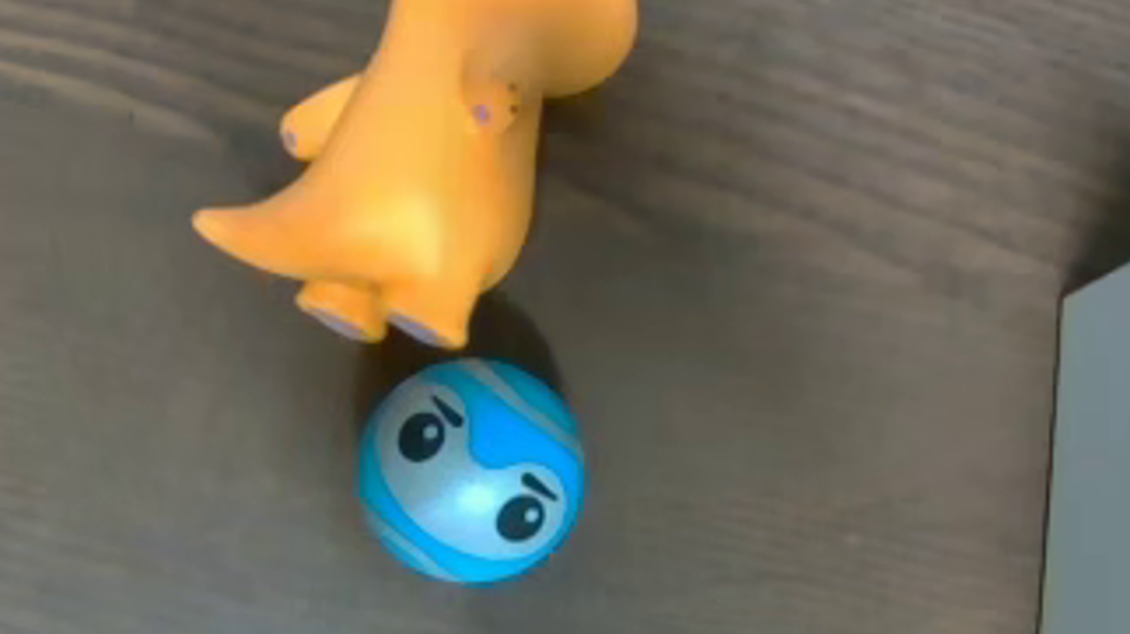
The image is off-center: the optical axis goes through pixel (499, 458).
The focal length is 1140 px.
What is the camera-relative position of the orange dinosaur toy, in inches, with the axes x forward, y left, z up? (11.1, 1.0, 2.3)
Estimate the camera-relative 3D coordinates of the blue face ball. Units: inches. Axes: x forward, y left, z up. (10.7, 0.3, 0.0)
